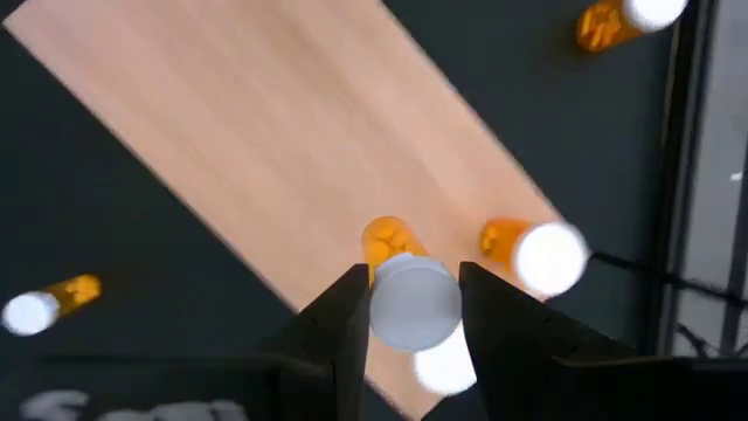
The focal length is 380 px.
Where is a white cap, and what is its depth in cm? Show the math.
Location: (416, 296)
Endpoints: (416, 256), (416, 350)
Size in pixels = 350 − 256 = 94 px
Actual size ≈ 2.5 cm
Distance = focal length × actual size ÷ size in pixels = 380 × 2.5 ÷ 94 = 10.1 cm
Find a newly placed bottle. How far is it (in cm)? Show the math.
Location: (614, 21)
Endpoints: (577, 25), (667, 25)
Size in pixels = 667 − 577 = 90 px
Actual size ≈ 7.0 cm
Distance = focal length × actual size ÷ size in pixels = 380 × 7.0 ÷ 90 = 29.6 cm
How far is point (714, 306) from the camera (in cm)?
35.5
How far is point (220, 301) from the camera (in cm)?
31.8
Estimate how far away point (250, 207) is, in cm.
26.9
